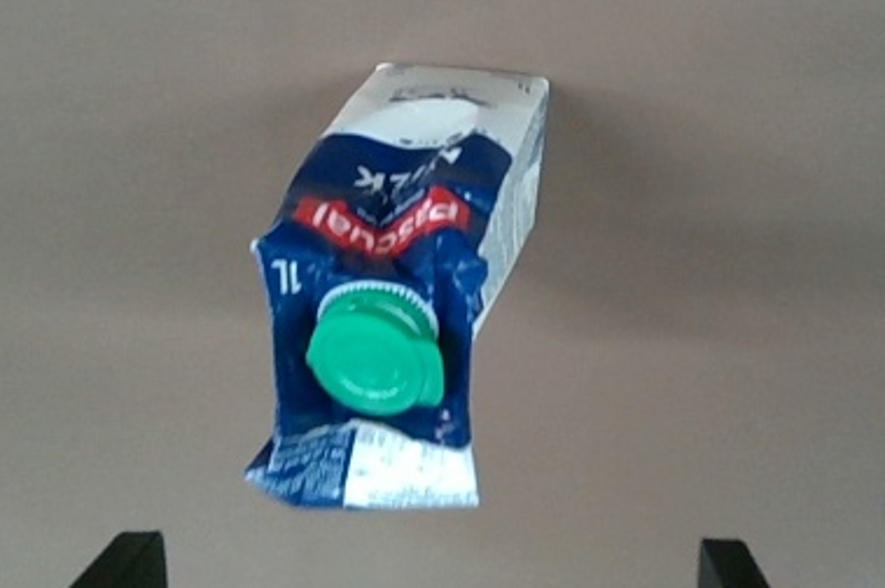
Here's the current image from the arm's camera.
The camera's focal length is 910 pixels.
sideways alignment to the green cap - 0.8 inches left.
the green cap height off gripper centerline, wrist view - 1.0 inches up.
the green cap observed depth - 8.6 inches.
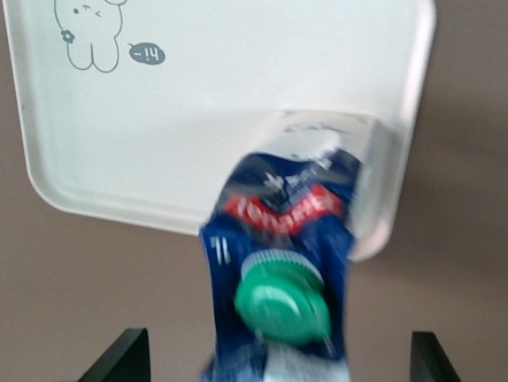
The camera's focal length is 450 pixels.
sideways alignment to the tray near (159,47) - 4.1 inches left.
the tray height off gripper centerline, wrist view - 5.5 inches up.
the green cap observed depth - 5.9 inches.
